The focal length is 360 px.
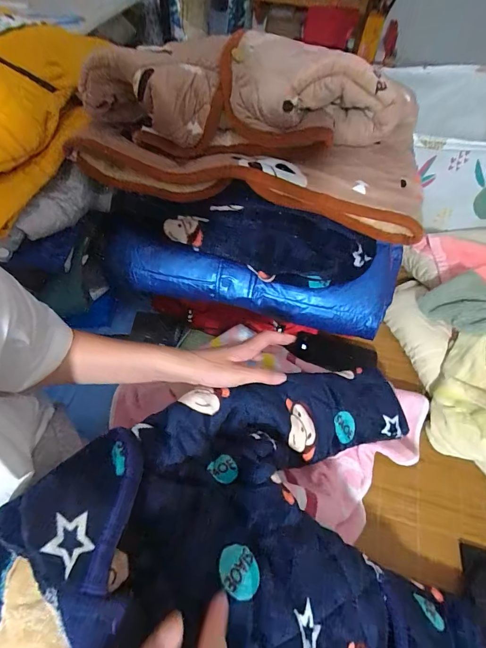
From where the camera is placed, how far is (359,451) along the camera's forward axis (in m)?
0.577

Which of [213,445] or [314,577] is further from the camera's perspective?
[213,445]

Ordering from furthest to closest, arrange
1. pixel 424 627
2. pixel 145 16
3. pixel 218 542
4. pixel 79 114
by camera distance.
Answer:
pixel 145 16 > pixel 79 114 > pixel 424 627 > pixel 218 542

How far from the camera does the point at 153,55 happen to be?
43.6 centimetres

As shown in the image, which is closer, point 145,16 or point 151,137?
point 151,137

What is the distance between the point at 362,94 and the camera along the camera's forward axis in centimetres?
39.4

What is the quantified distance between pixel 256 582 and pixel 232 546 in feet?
0.113

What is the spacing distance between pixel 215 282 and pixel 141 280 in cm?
13.4

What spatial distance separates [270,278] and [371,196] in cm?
16.9

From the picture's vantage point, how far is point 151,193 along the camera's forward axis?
501 millimetres

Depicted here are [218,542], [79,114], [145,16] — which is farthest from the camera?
[145,16]

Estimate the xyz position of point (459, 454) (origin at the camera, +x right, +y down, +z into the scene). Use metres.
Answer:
(0.348, 0.210, 0.577)

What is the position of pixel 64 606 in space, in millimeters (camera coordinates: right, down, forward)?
(-121, 191, 242)

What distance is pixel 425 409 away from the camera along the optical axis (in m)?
0.610

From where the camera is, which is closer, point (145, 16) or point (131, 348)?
point (131, 348)

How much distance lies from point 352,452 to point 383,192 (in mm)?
395

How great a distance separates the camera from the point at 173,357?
0.412 metres

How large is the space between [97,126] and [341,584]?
619 millimetres

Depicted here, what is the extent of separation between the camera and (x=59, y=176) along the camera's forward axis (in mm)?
497

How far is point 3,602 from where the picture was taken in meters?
0.276

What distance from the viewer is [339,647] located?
1.067ft

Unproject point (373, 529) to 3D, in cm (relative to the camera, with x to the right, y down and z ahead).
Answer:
(19.3, 30.3, 52.8)

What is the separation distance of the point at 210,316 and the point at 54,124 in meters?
0.376
